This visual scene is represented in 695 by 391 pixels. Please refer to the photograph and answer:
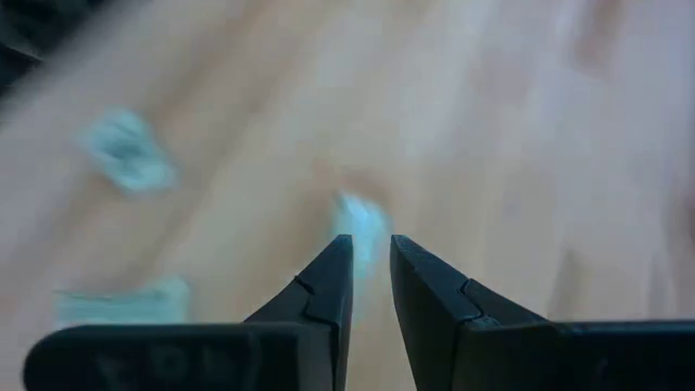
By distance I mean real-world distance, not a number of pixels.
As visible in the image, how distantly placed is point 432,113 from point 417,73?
33 millimetres

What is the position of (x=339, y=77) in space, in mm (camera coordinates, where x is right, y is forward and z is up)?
(-4, 225, 74)

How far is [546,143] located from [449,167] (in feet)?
0.204

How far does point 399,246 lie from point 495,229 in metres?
0.107

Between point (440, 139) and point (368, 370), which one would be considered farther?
point (440, 139)

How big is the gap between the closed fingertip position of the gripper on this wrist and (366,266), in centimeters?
6.2

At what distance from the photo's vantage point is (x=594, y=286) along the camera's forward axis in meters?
0.169

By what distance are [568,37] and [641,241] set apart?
0.488 feet

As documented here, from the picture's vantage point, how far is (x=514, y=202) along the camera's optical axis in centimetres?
18.9

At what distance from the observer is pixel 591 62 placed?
9.23 inches

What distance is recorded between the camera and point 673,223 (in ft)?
0.605

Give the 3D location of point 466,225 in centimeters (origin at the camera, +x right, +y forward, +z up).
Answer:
(6.2, 18.2, -1.6)

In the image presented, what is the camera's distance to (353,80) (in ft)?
0.735

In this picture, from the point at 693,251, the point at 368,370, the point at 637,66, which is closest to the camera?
the point at 368,370

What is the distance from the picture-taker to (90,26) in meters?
0.228

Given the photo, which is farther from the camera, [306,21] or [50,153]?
[306,21]

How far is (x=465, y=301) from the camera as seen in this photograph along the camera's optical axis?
0.213 ft

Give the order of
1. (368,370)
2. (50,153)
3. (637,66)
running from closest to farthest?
(368,370) < (50,153) < (637,66)

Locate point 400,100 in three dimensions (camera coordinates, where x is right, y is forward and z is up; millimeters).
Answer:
(34, 218, 57)

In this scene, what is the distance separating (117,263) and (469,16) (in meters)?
0.270

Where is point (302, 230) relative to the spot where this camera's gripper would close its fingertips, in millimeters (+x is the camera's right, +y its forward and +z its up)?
(-32, 71, 0)

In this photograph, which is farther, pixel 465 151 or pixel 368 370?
pixel 465 151

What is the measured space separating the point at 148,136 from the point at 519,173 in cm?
20.9

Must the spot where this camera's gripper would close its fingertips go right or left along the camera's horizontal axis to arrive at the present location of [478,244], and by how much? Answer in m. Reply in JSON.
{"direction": "right", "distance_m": 0.057}

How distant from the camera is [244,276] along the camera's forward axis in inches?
6.67

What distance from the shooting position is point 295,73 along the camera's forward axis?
22.6 cm

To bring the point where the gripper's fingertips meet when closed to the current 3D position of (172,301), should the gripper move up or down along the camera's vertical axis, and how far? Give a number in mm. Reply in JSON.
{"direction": "down", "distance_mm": 30}
